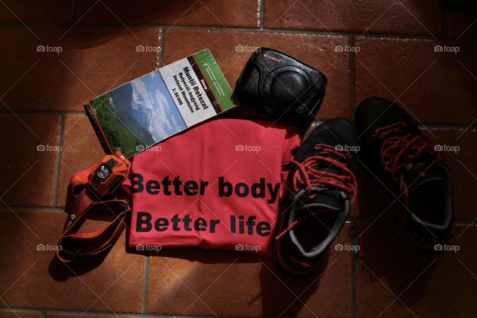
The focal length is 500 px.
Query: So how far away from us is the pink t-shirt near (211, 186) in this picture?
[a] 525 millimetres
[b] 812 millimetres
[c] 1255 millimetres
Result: b
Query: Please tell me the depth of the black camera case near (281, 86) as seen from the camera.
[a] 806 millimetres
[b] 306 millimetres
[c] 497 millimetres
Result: a
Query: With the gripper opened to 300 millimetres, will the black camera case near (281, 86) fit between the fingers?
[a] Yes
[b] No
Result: a
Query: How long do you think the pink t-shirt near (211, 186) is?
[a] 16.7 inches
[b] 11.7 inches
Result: b
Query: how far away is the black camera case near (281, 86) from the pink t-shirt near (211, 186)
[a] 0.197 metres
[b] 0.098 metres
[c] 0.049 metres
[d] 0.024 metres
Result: a
